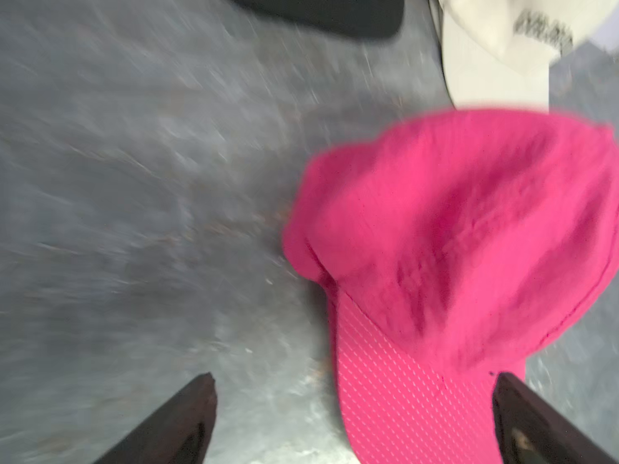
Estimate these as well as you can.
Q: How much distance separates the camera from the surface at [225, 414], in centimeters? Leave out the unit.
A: 16.5
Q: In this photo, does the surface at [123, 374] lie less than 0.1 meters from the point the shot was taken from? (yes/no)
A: no
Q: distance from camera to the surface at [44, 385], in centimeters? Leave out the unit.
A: 14.7
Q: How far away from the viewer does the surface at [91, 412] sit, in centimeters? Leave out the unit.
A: 15.0
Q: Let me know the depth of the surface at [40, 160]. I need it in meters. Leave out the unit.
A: 0.164
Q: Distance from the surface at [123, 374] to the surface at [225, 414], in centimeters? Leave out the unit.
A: 5.5
